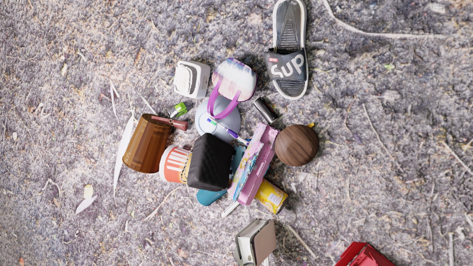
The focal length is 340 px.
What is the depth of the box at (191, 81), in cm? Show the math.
Opposite edges: (192, 60), (192, 98)
True span ≈ 11.5 cm
Span in pixels = 98 − 60 = 38 px
Depth = focal length × true span ÷ span in pixels = 340 × 11.5 ÷ 38 = 102.9 cm
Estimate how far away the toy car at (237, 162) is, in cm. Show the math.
Opposite edges: (238, 145), (231, 179)
True span ≈ 10.6 cm
Span in pixels = √((238 − 231)² + (179 − 145)²) = 35 px
Depth = focal length × true span ÷ span in pixels = 340 × 10.6 ÷ 35 = 103.0 cm
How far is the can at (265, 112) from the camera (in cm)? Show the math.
Opposite edges: (256, 98), (274, 121)
True span ≈ 8.2 cm
Span in pixels = √((274 − 256)² + (121 − 98)²) = 29 px
Depth = focal length × true span ÷ span in pixels = 340 × 8.2 ÷ 29 = 96.1 cm
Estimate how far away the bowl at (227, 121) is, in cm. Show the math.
Opposite edges: (220, 95), (220, 139)
True span ≈ 13.2 cm
Span in pixels = 139 − 95 = 44 px
Depth = focal length × true span ÷ span in pixels = 340 × 13.2 ÷ 44 = 102.0 cm
